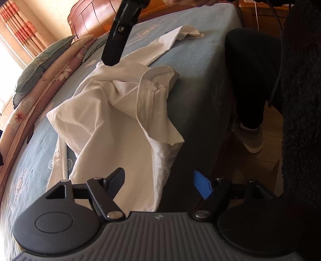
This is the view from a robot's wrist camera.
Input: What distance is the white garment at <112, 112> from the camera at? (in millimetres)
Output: Estimated at 225 millimetres.
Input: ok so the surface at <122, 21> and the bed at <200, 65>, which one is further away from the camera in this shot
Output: The more distant is the bed at <200, 65>.
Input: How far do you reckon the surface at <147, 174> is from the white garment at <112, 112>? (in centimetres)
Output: Around 10.9 centimetres.
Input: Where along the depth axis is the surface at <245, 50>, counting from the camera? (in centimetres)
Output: 28.8 centimetres, roughly.
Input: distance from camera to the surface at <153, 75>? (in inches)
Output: It's roughly 9.1 inches from the lens.
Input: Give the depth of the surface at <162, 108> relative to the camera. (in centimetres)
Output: Roughly 20.0 centimetres.
